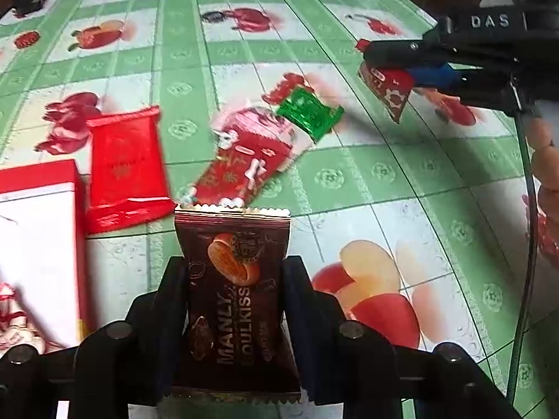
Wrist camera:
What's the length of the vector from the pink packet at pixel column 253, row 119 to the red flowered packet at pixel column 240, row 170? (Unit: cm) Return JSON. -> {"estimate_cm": 5.1}
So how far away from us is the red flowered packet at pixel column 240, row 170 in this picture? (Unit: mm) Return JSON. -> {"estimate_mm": 214}
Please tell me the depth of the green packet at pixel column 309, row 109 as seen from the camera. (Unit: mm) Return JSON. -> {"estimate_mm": 275}
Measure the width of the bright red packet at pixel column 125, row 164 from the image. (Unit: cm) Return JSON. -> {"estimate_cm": 5.4}
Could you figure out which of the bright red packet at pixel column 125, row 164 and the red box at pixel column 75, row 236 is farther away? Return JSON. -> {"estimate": "bright red packet"}
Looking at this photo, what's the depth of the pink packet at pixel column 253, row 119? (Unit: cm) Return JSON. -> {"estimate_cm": 24.6}
